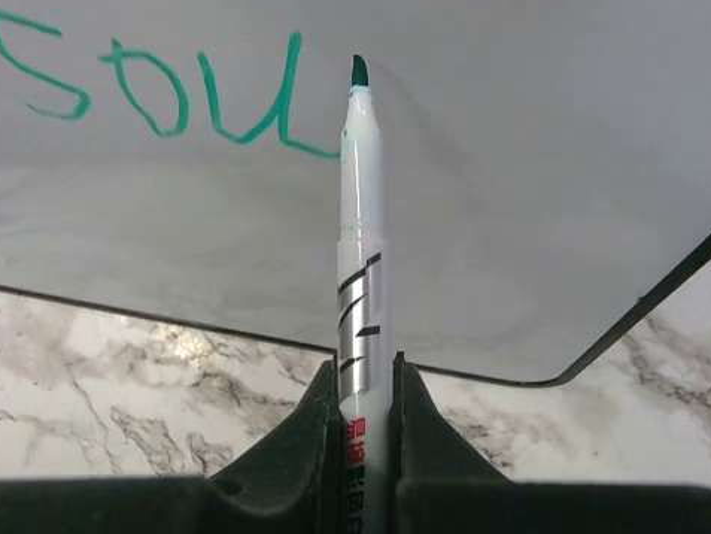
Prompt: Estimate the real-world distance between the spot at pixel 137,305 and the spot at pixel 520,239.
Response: 19.6 centimetres.

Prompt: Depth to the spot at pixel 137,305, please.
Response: 29.2 centimetres.

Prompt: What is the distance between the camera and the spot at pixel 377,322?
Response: 10.7 centimetres.

